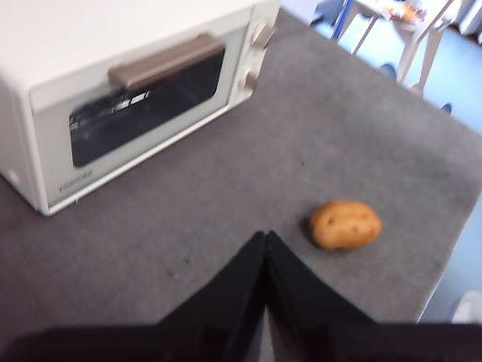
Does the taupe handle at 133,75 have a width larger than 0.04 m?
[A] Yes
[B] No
B
